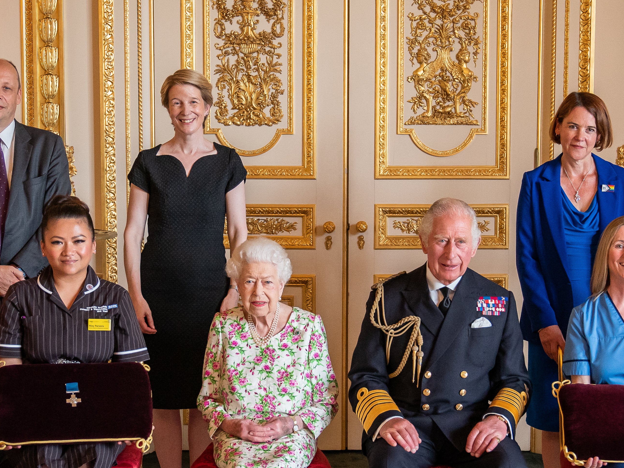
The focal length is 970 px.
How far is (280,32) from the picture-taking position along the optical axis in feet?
15.6

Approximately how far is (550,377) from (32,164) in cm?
204

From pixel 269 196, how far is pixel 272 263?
1838 mm

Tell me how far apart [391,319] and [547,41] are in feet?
7.26

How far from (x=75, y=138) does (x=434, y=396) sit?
8.17 ft

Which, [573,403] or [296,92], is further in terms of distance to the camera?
[296,92]

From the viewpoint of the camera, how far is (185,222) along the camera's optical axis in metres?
3.49

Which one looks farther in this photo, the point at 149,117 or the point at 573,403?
the point at 149,117

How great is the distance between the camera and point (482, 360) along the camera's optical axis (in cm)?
304

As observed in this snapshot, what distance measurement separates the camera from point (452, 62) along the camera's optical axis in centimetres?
472

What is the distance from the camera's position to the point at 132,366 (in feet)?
9.59

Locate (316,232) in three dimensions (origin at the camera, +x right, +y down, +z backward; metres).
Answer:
(0.02, -0.01, -4.77)

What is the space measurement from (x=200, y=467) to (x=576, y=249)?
1.50 meters

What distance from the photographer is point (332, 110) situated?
15.6 ft

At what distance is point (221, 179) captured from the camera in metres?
3.51

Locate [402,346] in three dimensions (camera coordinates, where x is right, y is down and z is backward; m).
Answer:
(0.29, 0.36, -3.04)

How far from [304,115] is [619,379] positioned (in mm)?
2261

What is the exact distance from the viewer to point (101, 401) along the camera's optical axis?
114 inches

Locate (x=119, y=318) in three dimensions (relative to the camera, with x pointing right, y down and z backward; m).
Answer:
(-0.61, 0.27, -3.09)

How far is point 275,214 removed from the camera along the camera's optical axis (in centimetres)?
476

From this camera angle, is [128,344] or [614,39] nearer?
[128,344]
